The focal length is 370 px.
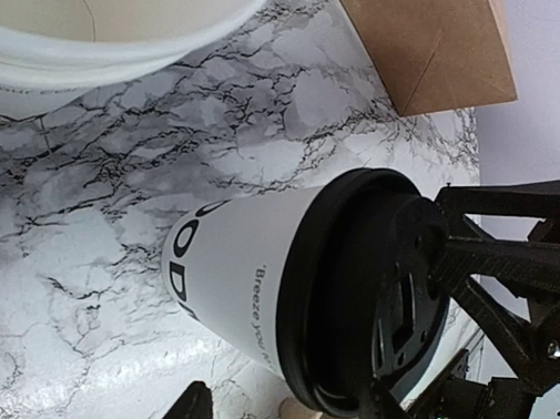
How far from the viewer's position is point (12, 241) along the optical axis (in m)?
0.133

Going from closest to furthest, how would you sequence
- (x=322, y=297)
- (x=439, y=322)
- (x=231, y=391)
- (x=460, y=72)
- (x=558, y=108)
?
(x=322, y=297) → (x=439, y=322) → (x=231, y=391) → (x=460, y=72) → (x=558, y=108)

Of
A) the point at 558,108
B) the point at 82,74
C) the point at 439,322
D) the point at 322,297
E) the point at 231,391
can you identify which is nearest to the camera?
the point at 82,74

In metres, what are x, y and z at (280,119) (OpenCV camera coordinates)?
(0.000, -0.058, 0.238)

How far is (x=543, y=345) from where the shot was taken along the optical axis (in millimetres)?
116

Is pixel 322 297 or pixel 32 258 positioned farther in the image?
pixel 32 258

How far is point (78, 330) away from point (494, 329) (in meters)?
0.179

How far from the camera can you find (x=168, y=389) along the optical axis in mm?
185

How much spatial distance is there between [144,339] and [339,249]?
127mm

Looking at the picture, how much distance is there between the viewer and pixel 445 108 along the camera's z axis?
0.311m

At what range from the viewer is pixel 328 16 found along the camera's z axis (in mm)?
272

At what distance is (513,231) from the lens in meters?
0.534

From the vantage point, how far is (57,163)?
146 mm

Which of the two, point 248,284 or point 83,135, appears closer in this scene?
point 248,284

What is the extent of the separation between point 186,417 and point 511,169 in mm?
647

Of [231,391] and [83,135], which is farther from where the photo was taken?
[231,391]

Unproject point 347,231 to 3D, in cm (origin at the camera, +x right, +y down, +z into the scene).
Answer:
(1.9, 0.6, 10.4)

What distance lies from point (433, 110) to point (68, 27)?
301 millimetres

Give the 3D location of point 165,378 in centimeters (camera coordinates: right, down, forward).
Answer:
(-6.2, 9.2, 18.4)

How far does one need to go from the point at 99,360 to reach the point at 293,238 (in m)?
0.126

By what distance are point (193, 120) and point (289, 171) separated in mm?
77

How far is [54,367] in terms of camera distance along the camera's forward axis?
143 mm

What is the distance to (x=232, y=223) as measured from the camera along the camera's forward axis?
0.137 m
